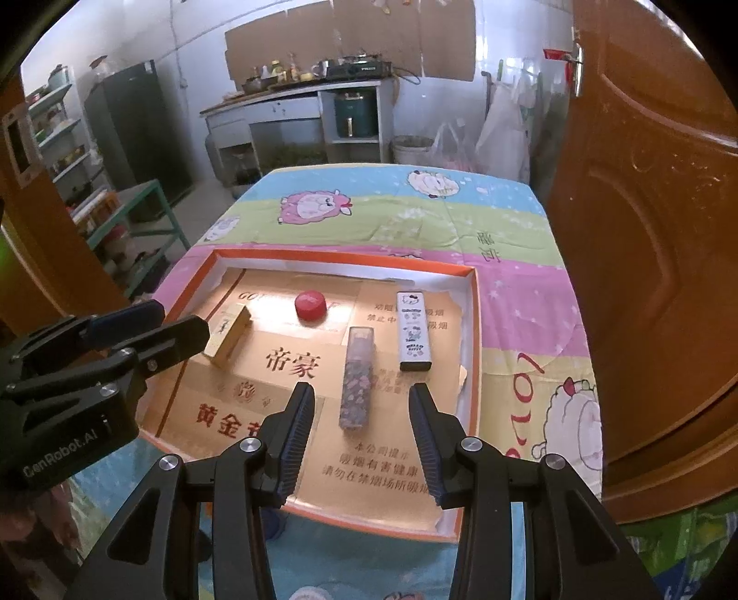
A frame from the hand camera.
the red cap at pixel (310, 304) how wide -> 2.9 cm
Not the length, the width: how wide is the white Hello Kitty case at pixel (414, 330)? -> 2.5 cm
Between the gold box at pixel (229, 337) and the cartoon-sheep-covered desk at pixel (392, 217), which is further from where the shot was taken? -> The cartoon-sheep-covered desk
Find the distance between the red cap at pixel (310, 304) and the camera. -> 26.3 cm
